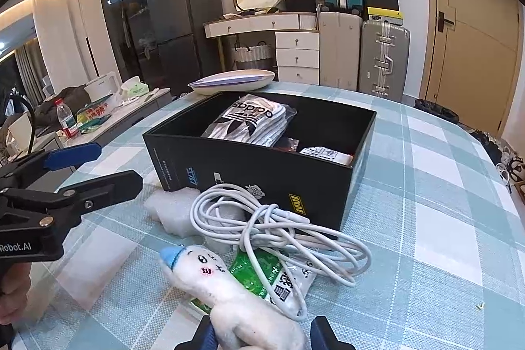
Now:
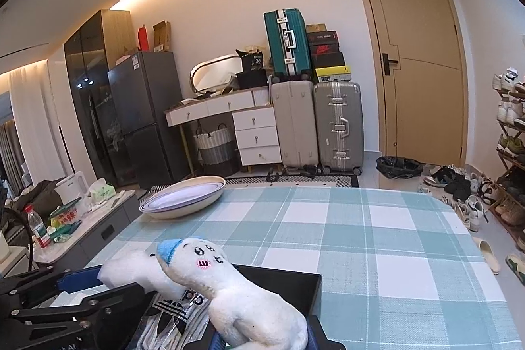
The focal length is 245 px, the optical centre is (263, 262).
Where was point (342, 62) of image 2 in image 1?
[395, 7]
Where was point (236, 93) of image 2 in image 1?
[282, 15]
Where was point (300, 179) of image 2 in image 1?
hidden
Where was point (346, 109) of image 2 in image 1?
[393, 49]
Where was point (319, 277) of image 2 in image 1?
[373, 111]
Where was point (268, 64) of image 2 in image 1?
out of view
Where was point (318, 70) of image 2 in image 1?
[370, 9]
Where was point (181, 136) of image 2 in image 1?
[218, 48]
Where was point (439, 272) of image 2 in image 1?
[464, 173]
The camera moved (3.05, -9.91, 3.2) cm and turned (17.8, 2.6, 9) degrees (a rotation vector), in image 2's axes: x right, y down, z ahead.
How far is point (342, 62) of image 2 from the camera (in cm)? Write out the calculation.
In image 1: (395, 7)
Lens distortion: too large to triangulate
Depth ≈ 127.5 cm
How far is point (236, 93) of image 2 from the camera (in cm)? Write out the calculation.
In image 1: (282, 15)
Lens distortion: too large to triangulate
Depth ≈ 155.4 cm
